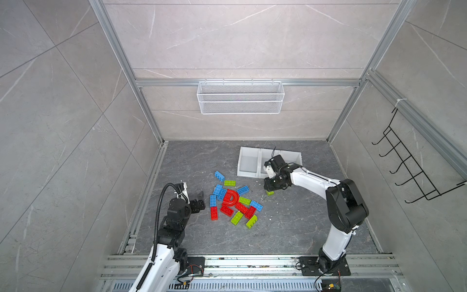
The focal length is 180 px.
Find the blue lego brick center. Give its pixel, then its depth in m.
(243, 190), 0.965 m
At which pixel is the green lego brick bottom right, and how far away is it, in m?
(252, 221), 0.848 m
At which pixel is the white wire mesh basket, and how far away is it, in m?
(223, 93), 0.935 m
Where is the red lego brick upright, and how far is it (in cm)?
(214, 211), 88.9 cm
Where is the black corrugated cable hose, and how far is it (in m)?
(153, 251), 0.530 m
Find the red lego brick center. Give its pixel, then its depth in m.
(241, 207), 0.902 m
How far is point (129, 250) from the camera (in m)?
0.81
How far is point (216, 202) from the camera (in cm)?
93.2
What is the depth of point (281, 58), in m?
0.86
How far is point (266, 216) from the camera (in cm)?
89.2
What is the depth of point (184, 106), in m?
1.06
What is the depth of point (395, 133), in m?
0.76
